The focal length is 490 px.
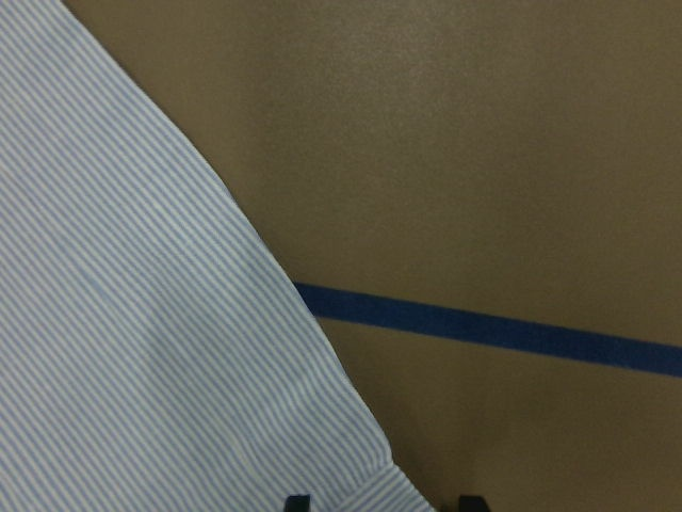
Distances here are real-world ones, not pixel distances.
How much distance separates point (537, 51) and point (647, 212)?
6.5cm

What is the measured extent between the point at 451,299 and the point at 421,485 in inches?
2.41

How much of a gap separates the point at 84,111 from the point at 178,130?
3.1 cm

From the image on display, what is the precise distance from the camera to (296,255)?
0.16 m

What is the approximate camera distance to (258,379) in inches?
6.15

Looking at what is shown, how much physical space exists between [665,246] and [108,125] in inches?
7.43

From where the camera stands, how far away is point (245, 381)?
0.16m

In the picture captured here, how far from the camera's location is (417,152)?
6.43 inches

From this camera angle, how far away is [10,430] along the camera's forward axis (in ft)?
0.51

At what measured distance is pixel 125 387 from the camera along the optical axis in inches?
6.18

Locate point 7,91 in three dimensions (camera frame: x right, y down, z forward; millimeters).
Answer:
(-110, -54, 162)

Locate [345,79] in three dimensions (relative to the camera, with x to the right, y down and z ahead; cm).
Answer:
(0.1, -5.8, 16.4)

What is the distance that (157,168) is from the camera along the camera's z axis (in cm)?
16.1

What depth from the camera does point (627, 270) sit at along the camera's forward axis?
163 millimetres

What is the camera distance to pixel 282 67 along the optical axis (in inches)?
6.44

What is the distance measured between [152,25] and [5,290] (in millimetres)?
99

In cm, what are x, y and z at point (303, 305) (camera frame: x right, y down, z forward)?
(-1.3, 1.6, 15.8)

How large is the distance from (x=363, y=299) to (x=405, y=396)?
0.113ft
